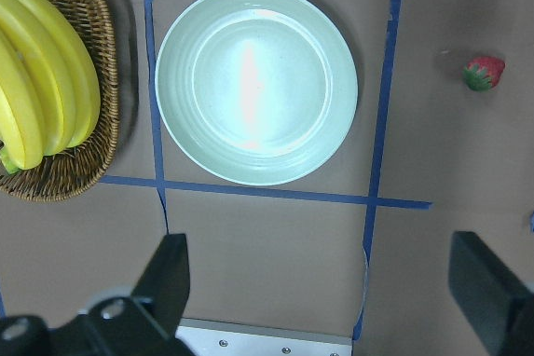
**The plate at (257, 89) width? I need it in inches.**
8 inches

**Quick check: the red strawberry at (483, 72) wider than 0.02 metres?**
yes

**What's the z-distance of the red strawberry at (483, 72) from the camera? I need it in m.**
0.39 metres

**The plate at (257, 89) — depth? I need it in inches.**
17 inches

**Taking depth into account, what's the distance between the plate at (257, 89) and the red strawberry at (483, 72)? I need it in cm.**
21 centimetres

